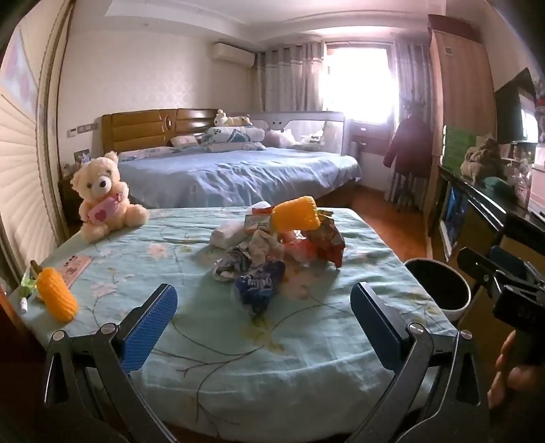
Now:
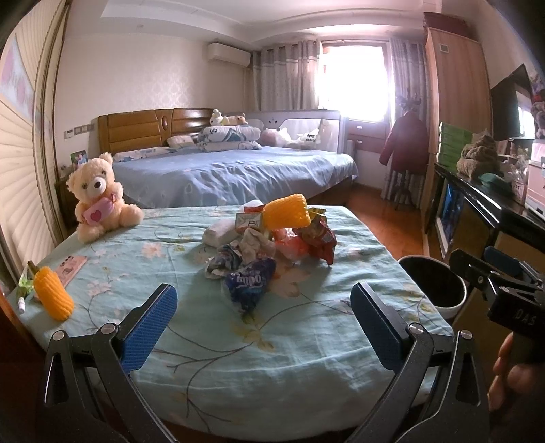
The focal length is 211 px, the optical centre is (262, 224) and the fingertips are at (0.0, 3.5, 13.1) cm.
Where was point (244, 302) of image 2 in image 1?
[254, 304]
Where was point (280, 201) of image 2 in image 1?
[290, 203]
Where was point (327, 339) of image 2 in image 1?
[337, 342]
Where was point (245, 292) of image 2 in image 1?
[256, 294]
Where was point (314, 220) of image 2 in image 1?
[323, 223]
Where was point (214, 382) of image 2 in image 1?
[224, 385]
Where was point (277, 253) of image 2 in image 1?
[286, 255]
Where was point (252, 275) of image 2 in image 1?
[263, 278]
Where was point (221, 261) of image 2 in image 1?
[230, 263]
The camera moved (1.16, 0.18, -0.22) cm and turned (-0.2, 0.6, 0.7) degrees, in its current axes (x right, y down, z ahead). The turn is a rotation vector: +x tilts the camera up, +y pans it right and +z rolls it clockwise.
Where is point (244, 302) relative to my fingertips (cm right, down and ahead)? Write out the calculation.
In image 1: (254, 304)
Lens distortion: small
Without the rotation = (254, 304) rotated by (0.2, -0.6, -0.7) degrees = (253, 303)
Shift in x = 253 − 244 = 9 px, too small to triangulate
Depth by eye ≈ 24.6 cm
Right of the camera ≈ -2.3 cm
Down from the camera ≈ 9.6 cm
Offset = (right, down, depth) − fingertips = (-2.3, 9.6, 24.6) − (0.0, 3.5, 13.1) = (-2.3, 6.1, 11.5) cm
Between the fingers? no
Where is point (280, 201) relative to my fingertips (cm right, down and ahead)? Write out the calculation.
In image 1: (290, 203)
Lens distortion: small
Without the rotation = (290, 203) rotated by (0.2, -0.6, -0.7) degrees = (288, 202)
Shift in x = 288 − 280 = 8 px, too small to triangulate
Depth by eye ≈ 35.5 cm
Right of the camera = (x − centre x) × depth / focal length = (280 − 262) × 35.5 / 211 = 3.0 cm
Down from the camera = (y − centre y) × depth / focal length = (201 − 224) × 35.5 / 211 = -3.9 cm
Offset = (right, down, depth) − fingertips = (3.0, -3.9, 35.5) − (0.0, 3.5, 13.1) = (3.0, -7.4, 22.4) cm
Between the fingers? no
